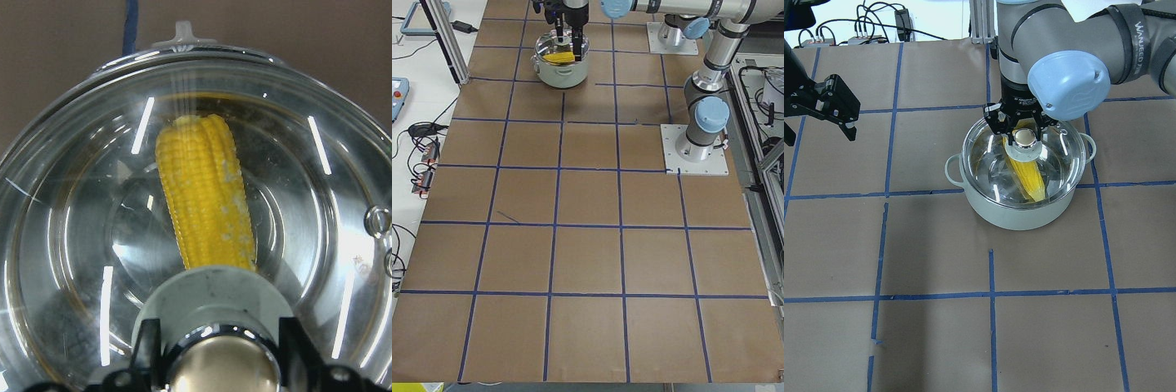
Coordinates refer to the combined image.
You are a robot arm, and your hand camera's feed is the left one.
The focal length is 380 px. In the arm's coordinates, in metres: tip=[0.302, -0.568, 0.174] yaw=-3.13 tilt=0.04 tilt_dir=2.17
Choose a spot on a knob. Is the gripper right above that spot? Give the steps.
Knob: at (223, 371)
Where the gripper would land: (220, 341)
Error right in the picture ≈ -0.002 m
Error up in the picture ≈ 0.003 m
Picture right, in the arm's axes = (cos(yaw), sin(yaw)) = (cos(-3.13), sin(-3.13)) = (-1.000, -0.012)
Picture up, in the arm's axes = (-sin(yaw), cos(yaw)) = (0.012, -1.000)
Move = error right * picture right + error up * picture up = -0.002 * (-1.000, -0.012) + 0.003 * (0.012, -1.000) = (0.002, -0.003) m
Target = tip + move = (0.302, -0.568) + (0.002, -0.003) = (0.304, -0.571) m
Length of the move = sqrt(0.002^2 + (-0.003)^2) = 0.004 m
Lined up (within 0.02 m)? 0.004 < 0.02, so yes
